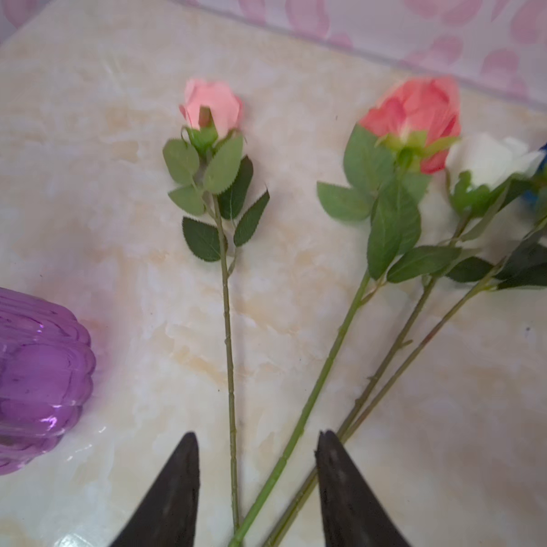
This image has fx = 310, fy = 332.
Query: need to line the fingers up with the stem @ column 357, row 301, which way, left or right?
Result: right
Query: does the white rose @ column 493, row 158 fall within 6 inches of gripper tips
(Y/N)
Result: N
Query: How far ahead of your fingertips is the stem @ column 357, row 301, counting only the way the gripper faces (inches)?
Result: 5.4
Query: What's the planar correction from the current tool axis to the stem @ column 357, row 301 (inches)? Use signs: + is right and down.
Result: (3.1, 1.4)
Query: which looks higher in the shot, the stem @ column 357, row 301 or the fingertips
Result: the stem @ column 357, row 301
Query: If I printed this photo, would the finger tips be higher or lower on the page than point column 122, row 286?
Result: lower
